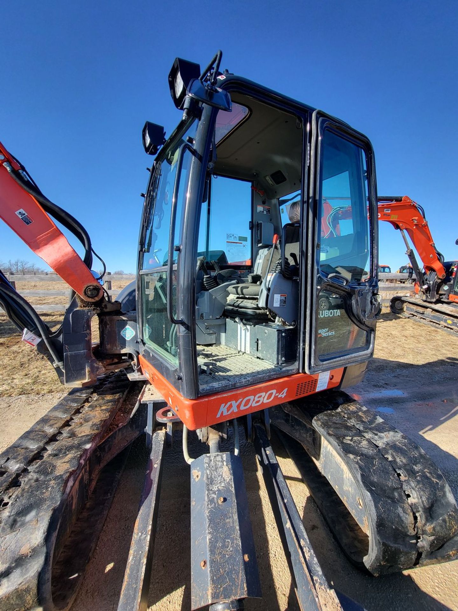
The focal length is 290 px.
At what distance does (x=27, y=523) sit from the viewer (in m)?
1.64

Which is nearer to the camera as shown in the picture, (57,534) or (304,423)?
(57,534)

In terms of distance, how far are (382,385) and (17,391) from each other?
6.30 m

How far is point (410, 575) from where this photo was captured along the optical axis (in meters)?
2.06

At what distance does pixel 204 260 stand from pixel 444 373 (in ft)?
18.8

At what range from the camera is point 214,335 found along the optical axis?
3.53 metres

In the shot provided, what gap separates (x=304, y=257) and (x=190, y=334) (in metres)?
1.09

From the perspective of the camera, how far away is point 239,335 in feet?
10.1

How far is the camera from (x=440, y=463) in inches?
125

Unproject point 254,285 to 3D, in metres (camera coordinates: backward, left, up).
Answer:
(-3.34, -0.29, 0.22)

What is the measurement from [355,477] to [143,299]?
90.2 inches

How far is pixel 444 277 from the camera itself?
10.8m

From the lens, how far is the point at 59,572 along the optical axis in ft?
6.38

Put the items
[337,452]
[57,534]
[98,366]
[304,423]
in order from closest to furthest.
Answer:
1. [57,534]
2. [337,452]
3. [304,423]
4. [98,366]

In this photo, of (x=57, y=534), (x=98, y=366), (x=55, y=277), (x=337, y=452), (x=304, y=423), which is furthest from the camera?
(x=55, y=277)

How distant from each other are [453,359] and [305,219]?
7217 mm

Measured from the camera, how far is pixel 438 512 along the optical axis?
184 cm

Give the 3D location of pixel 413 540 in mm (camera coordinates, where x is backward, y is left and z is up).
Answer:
(-1770, -1117, -1421)

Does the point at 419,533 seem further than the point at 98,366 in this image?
No

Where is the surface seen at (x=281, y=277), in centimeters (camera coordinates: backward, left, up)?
(-250, -44, 23)

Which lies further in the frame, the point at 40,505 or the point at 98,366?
the point at 98,366

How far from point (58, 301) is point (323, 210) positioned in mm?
14129

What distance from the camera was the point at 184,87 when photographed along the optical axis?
5.82 ft
